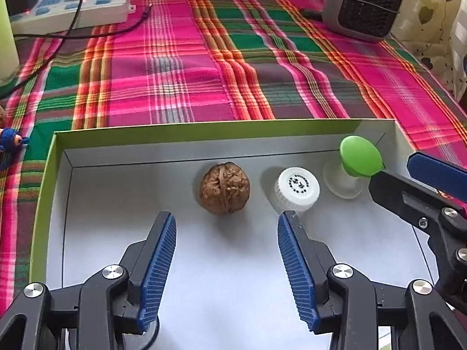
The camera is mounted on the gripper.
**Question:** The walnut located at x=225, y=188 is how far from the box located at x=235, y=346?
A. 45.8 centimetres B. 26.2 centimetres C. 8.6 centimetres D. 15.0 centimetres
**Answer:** C. 8.6 centimetres

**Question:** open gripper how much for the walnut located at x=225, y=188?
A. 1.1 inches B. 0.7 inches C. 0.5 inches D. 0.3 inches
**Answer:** A. 1.1 inches

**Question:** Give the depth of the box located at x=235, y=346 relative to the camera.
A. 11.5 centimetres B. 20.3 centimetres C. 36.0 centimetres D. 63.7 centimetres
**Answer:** A. 11.5 centimetres

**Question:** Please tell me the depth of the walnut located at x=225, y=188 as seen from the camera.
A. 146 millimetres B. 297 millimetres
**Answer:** A. 146 millimetres

